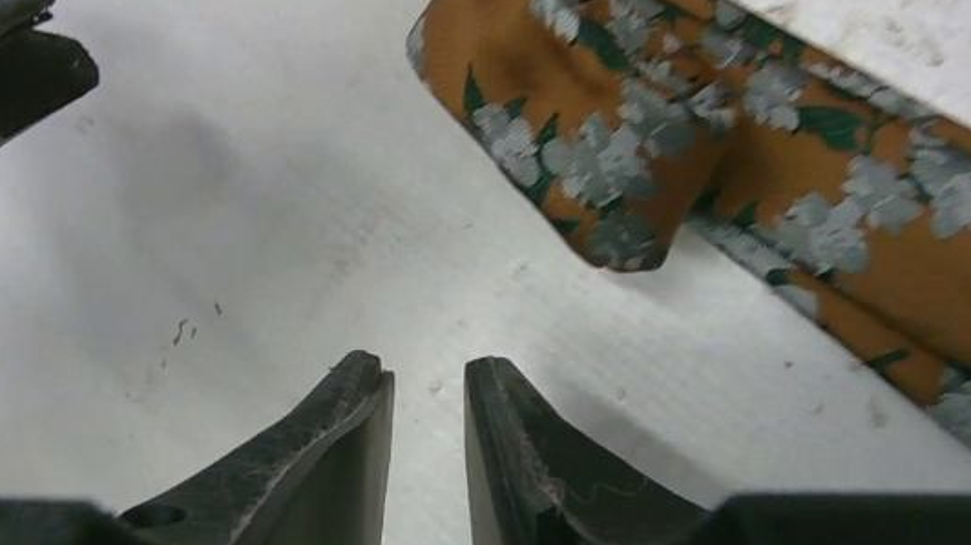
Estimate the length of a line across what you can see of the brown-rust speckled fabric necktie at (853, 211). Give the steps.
Physical span ≈ 4.5 cm
Opposite edges: (801, 310), (912, 101)
Apparent span = √((912 - 801)² + (310 - 101)²) = 237 px
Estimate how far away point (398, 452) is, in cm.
20.2
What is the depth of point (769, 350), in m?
0.16
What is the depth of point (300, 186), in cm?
22.2
